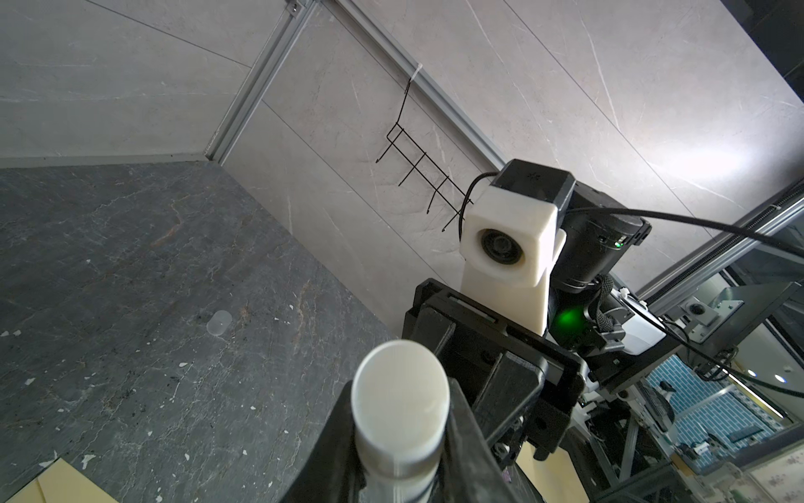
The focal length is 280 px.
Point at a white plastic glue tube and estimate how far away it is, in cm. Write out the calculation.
Location: (400, 388)
Endpoints: (354, 421), (445, 421)
Span in the image = 445 - 354 = 91 px
Real span ~ 2.0 cm
Depth = focal length * real span / span in the image = 280 * 2.0 / 91 = 6.2 cm
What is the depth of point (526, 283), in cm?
12.7
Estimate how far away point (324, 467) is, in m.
0.06
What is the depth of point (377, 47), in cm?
62.6
